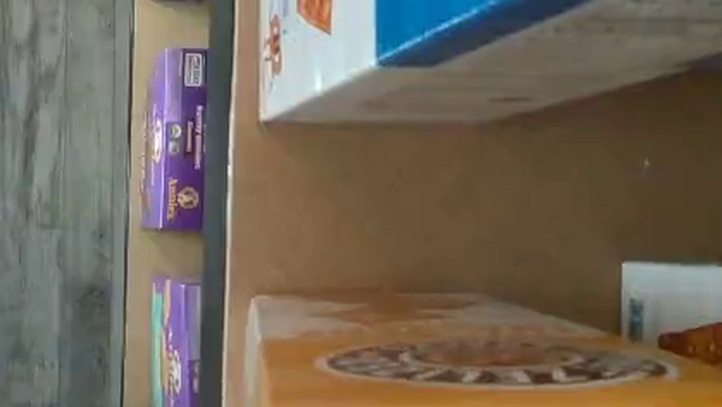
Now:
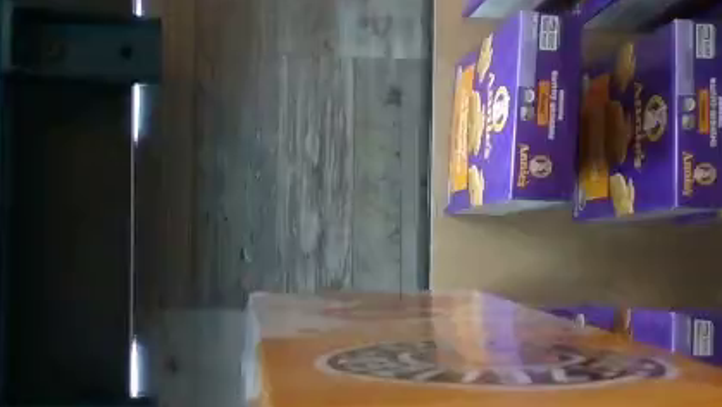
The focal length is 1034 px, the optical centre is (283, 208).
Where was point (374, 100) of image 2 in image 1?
out of view
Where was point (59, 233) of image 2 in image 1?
out of view
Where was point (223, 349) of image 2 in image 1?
out of view
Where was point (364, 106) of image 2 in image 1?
out of view
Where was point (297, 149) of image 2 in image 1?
out of view
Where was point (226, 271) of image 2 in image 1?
out of view
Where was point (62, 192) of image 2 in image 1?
out of view
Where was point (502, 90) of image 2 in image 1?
out of view
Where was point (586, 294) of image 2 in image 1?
hidden
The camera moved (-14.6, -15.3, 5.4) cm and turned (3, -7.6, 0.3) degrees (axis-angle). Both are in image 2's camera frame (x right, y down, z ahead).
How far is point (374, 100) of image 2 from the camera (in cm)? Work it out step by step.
Match in image 1: out of view, so can't triangulate
Depth by eye: about 102.5 cm
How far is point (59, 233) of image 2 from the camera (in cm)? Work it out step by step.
Match in image 1: out of view, so can't triangulate
Depth by eye: about 66.2 cm
